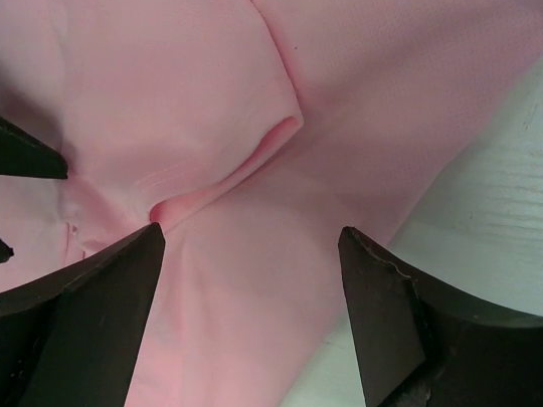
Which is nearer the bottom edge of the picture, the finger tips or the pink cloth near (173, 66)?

The finger tips are closer to the bottom edge than the pink cloth near (173, 66).

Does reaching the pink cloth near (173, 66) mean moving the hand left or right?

Hmm, left.

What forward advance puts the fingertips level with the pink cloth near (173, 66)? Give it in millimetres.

82mm in the pointing direction.

